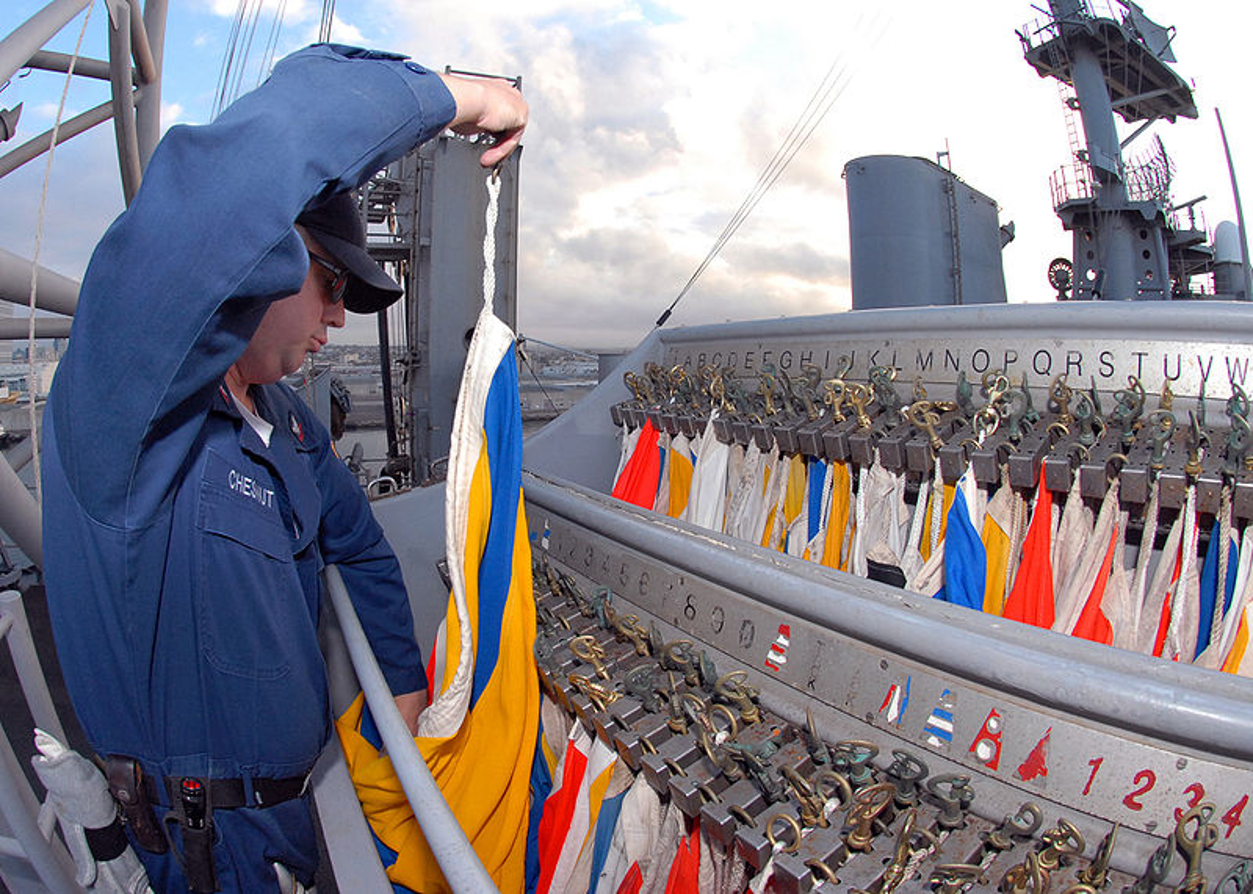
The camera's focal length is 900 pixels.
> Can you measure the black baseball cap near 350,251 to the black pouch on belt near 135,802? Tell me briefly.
88 cm or so.
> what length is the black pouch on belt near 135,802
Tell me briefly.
It measures roughly 16 cm.
